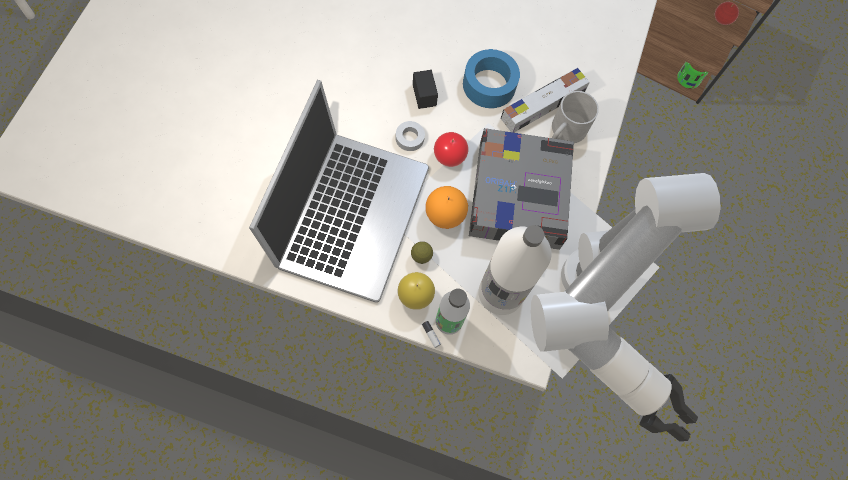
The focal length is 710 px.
(1) Give the depth of the box seen at (425, 89) relative to the camera. (in feet)
Solution: 4.8
(2) Next: the point at (825, 464) or the bottle seen at (514, 269), which is closer to the camera?
Solution: bottle seen at (514, 269)
(3) How far away does the point at (478, 228) sit from the point where this was shot? (in feet)
Solution: 4.5
(4) Has the point at (319, 224) got more than 11 ft of space between it and the camera?
Solution: no
